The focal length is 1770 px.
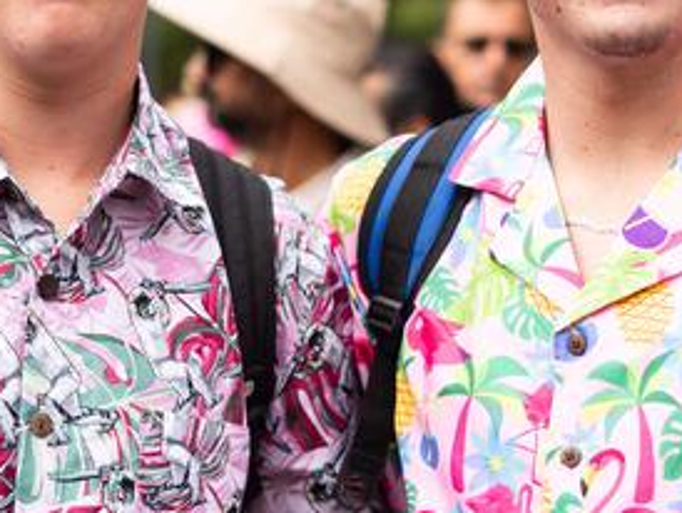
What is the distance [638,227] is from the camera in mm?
2317

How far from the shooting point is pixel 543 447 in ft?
7.45

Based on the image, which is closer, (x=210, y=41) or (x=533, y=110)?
(x=533, y=110)

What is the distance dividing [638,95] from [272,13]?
2.08 meters

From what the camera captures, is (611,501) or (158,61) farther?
(158,61)

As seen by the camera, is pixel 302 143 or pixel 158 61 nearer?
pixel 302 143

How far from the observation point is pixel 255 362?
2432mm

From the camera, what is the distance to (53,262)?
229 centimetres

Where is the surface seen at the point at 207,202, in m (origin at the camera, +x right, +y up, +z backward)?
(-0.19, 0.07, -2.47)

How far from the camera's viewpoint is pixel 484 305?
7.83 feet

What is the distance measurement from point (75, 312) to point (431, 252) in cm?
52

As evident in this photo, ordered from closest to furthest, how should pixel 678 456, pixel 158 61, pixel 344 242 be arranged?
pixel 678 456
pixel 344 242
pixel 158 61

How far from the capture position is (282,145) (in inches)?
173

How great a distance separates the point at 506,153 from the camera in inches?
98.7

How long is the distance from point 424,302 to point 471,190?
0.18 m

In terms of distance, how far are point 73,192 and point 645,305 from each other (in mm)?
770

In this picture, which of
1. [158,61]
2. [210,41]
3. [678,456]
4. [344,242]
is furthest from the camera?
[158,61]

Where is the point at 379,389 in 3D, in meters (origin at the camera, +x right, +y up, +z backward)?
(0.05, -0.19, -2.50)

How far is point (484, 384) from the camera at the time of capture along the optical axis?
2348mm

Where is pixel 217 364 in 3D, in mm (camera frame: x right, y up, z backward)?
(-165, -144, -2369)

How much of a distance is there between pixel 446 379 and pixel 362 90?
225cm

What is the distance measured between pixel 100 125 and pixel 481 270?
56cm

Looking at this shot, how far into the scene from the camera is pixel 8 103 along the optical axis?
2382 millimetres
